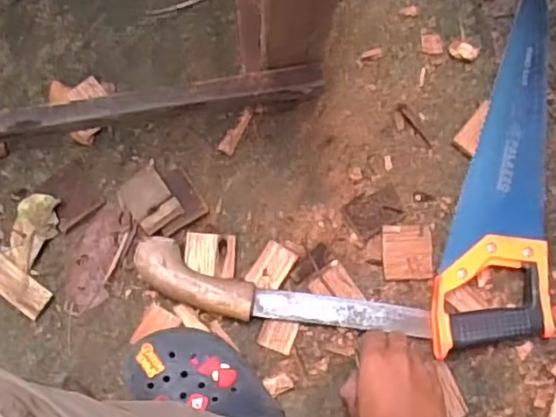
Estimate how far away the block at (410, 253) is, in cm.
68.3
